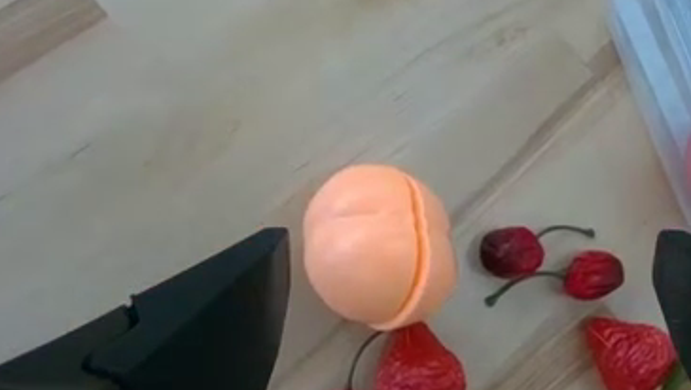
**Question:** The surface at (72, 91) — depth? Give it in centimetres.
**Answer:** Somewhere near 22.8 centimetres.

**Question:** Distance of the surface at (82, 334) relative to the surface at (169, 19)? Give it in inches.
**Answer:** Approximately 7.3 inches.

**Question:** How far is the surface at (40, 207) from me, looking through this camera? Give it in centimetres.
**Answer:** Around 22.4 centimetres.

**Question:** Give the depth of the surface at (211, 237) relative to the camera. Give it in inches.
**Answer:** Somewhere near 9.0 inches.

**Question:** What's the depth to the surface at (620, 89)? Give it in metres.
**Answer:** Approximately 0.257 metres.

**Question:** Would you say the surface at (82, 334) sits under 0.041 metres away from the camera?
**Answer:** Nope.

